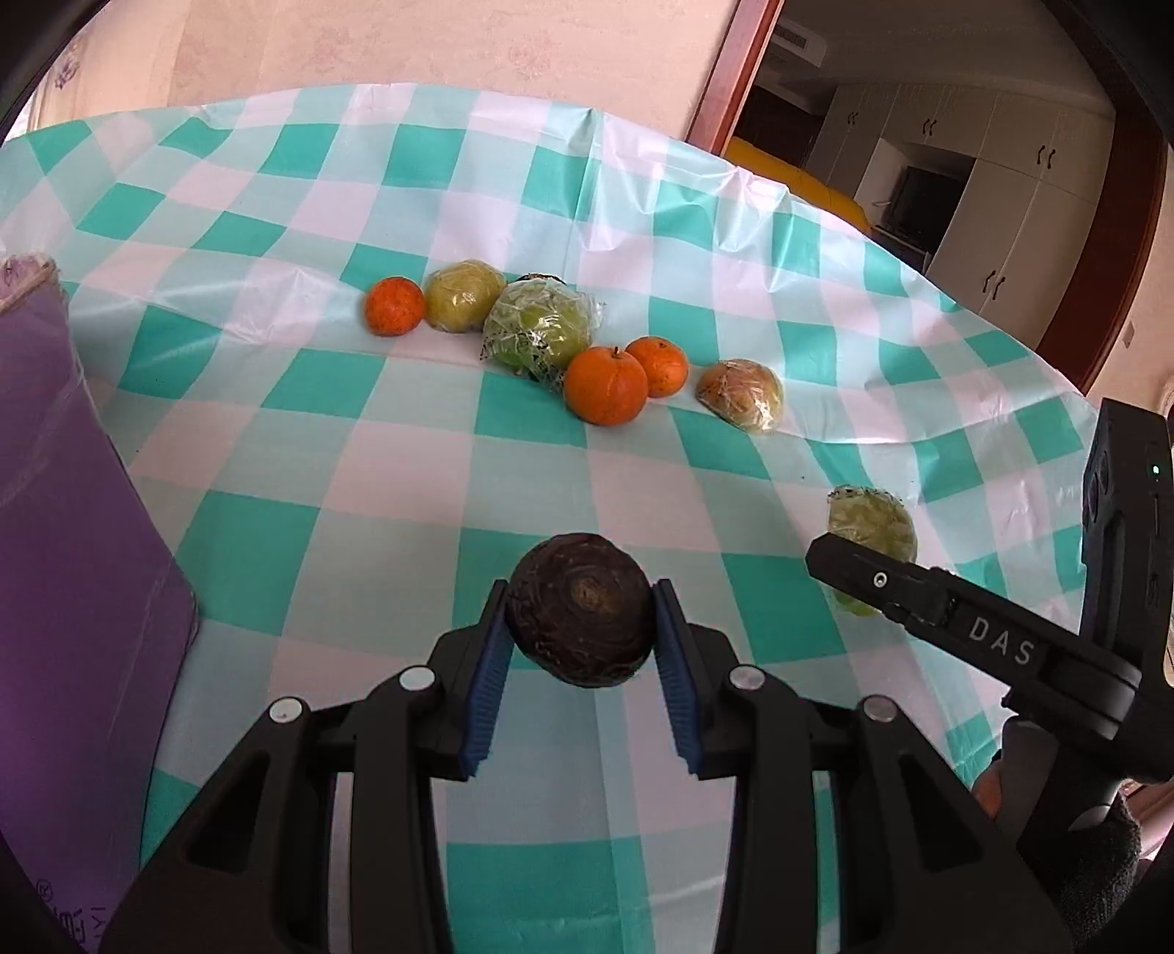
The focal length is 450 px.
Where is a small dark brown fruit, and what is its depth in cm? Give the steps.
Location: (580, 614)
Edge pixels: (518, 565), (648, 654)
Size in the image = √((648 − 518)² + (654 − 565)²) = 158 px
True size ≈ 3.9 cm
Depth = focal length × true size ÷ size in the image = 450 × 3.9 ÷ 158 = 11.1 cm
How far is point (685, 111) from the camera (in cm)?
52.1
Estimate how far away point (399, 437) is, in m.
0.196
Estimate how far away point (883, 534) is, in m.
0.155
